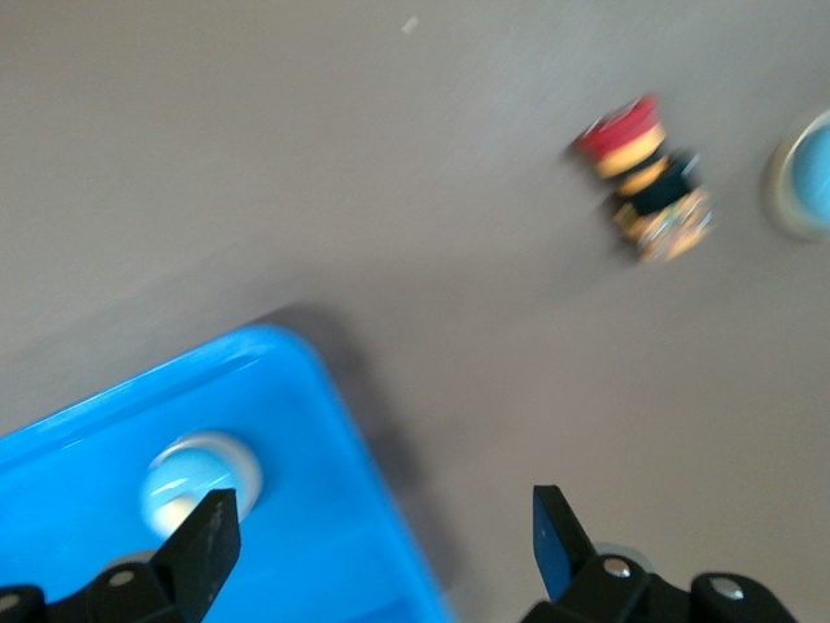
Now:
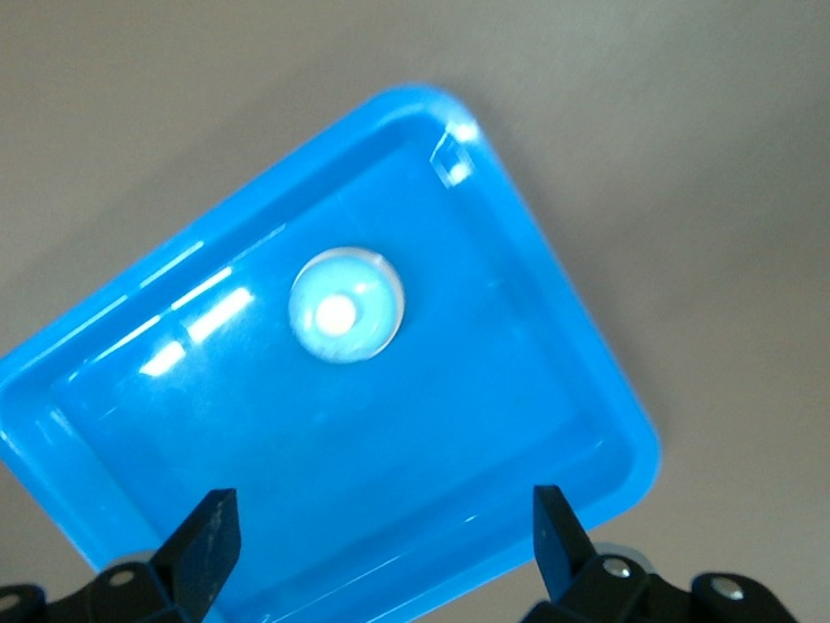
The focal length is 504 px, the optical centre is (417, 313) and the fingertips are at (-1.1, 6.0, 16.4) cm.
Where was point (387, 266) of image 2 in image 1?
[247, 448]
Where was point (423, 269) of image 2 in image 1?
[280, 454]
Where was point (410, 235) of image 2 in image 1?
[270, 425]
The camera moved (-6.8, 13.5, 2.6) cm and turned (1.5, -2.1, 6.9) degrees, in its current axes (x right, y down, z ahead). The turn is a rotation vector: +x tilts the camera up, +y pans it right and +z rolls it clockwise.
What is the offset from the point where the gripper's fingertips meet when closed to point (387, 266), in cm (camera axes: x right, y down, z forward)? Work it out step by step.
Same point in image 1: (247, 448)
Lens distortion: small
Without the rotation = (247, 448) rotated by (-1.5, 2.1, -6.9) degrees = (284, 479)
Shift in y = 479 - 266 = 213 px
Pixels from centre = 479 - 313 = 166 px
Depth = (focal length * move down - pixels from centre * move ahead) / shift = (504 * 13.5 - 166 * 2.6) / 213 = (6804 - 431.6) / 213 = 6372.4 / 213 = 29.9 cm
Right of the camera = (x - centre x) * depth / focal length = (387 - 417) * 29.9 / 504 = -1.8 cm
Down from the camera = (y - centre y) * depth / focal length = (266 - 313) * 29.9 / 504 = -2.8 cm
Offset = (right, down, depth) - fingertips = (-1.8, -2.8, 29.9) - (-1.1, 6.0, 16.4) = (-0.7, -8.8, 13.5) cm
Is that point where the fingertips would close? no
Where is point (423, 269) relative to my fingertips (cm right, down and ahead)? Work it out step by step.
Same point in image 1: (280, 454)
Lens distortion: small
Without the rotation = (280, 454) rotated by (-1.5, 2.1, -6.9) degrees = (317, 481)
Shift in y = 481 - 269 = 212 px
Pixels from centre = 481 - 313 = 168 px
Depth = (focal length * move down - pixels from centre * move ahead) / shift = (504 * 13.5 - 168 * 2.6) / 212 = (6804 - 436.8) / 212 = 6367.2 / 212 = 30.0 cm
Right of the camera = (x - centre x) * depth / focal length = (423 - 417) * 30.0 / 504 = 0.4 cm
Down from the camera = (y - centre y) * depth / focal length = (269 - 313) * 30.0 / 504 = -2.6 cm
Offset = (right, down, depth) - fingertips = (0.4, -2.6, 30.0) - (-1.1, 6.0, 16.4) = (1.5, -8.6, 13.6) cm
Is that point where the fingertips would close? no
